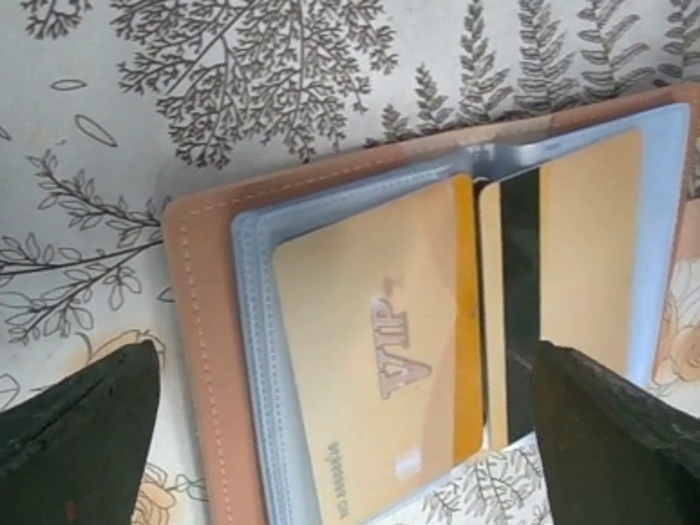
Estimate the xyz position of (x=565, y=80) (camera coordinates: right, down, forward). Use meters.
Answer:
(0.056, -0.047, 0.202)

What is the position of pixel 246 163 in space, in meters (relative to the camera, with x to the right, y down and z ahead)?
(-0.022, -0.021, 0.165)

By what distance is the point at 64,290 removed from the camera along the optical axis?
154mm

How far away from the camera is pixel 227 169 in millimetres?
163

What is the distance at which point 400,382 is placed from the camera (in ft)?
0.63

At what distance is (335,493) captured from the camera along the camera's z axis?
0.19 metres

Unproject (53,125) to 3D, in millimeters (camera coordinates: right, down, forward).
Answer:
(-54, -25, 142)

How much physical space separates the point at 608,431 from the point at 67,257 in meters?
0.10

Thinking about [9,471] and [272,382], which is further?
[272,382]

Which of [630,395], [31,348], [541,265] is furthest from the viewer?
[541,265]

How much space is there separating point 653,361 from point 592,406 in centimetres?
15.3

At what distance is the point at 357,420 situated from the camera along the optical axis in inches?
7.45

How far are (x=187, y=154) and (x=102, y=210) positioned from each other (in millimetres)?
20

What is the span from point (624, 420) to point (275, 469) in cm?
10.2

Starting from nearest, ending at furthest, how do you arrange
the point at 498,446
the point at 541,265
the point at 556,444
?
the point at 556,444 < the point at 541,265 < the point at 498,446

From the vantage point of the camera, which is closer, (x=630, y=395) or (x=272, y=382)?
(x=630, y=395)

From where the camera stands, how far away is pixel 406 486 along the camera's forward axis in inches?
8.17

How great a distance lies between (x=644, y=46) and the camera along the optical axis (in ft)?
0.70

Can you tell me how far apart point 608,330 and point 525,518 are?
78mm

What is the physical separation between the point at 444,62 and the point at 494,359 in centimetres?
8.0

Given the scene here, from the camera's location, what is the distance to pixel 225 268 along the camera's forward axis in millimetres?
162

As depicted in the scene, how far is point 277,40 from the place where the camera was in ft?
0.52
